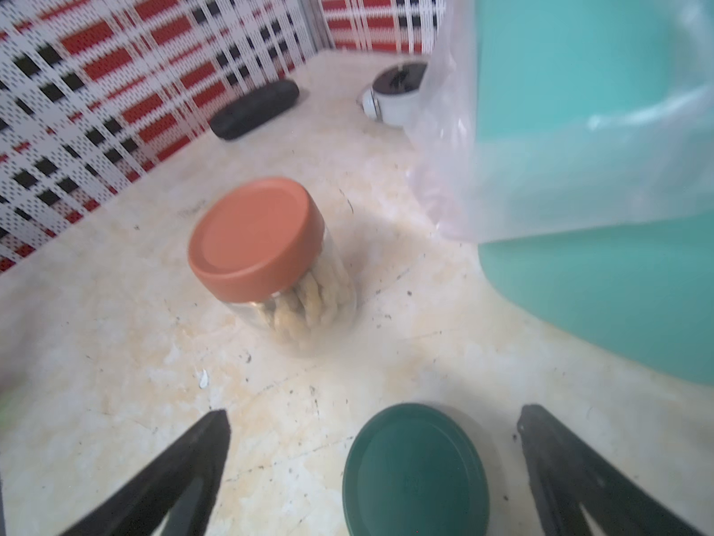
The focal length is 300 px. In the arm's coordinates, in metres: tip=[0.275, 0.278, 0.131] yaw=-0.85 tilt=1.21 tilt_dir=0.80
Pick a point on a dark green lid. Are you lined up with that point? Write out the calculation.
Dark green lid: pixel (415, 469)
Where the gripper would land if lowered vertically: (410, 488)
Offset right in the image ~ 0.003 m
Offset up in the image ~ 0.008 m
Image right, in the arm's axes = (cos(yaw), sin(yaw)) = (cos(-0.85), sin(-0.85)) = (0.660, -0.751)
Image up, in the arm's axes = (-sin(yaw), cos(yaw)) = (0.751, 0.660)
Move = offset right * image right + offset up * image up = 0.003 * (0.660, -0.751) + 0.008 * (0.751, 0.660) = (0.008, 0.003) m
New position = tip + move = (0.275, 0.278) + (0.008, 0.003) = (0.283, 0.281) m
Length of the move = sqrt(0.008**2 + 0.003**2) = 0.009 m
Lined up (within 0.02 m)? 0.009 < 0.02, so yes
